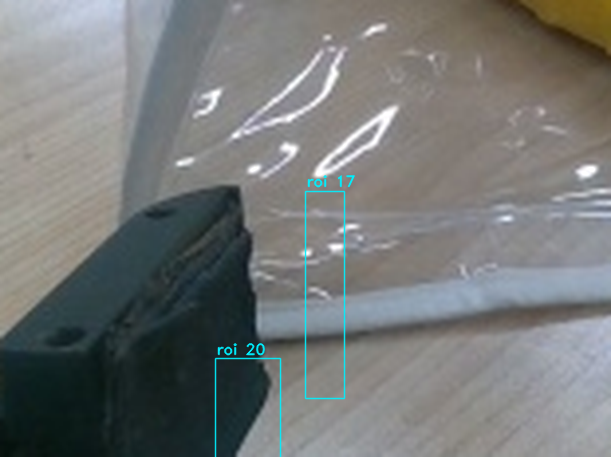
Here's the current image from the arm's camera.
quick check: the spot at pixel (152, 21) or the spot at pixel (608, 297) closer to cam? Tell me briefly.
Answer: The spot at pixel (608, 297) is closer to the camera.
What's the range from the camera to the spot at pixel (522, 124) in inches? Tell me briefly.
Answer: The depth is 9.9 inches.
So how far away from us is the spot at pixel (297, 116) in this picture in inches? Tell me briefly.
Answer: The spot at pixel (297, 116) sits about 10.4 inches away.
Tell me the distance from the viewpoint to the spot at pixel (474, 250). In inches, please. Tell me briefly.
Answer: I'd say 8.9 inches.
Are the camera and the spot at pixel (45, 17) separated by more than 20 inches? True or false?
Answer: False
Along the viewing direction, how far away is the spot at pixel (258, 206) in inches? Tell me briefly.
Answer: The camera is 9.8 inches from the spot at pixel (258, 206).
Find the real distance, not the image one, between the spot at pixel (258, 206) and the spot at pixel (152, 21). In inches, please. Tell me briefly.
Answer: I'd say 3.4 inches.
